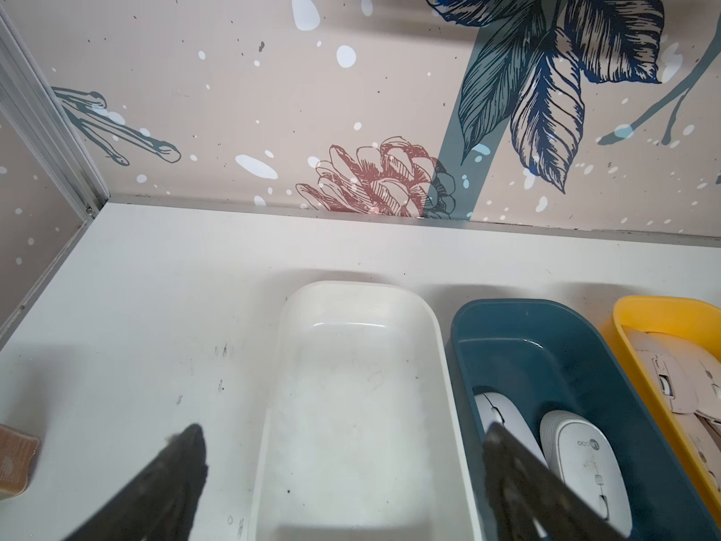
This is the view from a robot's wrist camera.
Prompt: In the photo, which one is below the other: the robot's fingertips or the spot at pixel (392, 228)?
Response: the robot's fingertips

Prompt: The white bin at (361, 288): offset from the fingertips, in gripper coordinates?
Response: right 22 millimetres; down 88 millimetres; forward 229 millimetres

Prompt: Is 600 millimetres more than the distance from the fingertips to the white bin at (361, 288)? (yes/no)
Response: yes

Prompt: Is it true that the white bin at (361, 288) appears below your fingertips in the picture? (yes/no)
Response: no

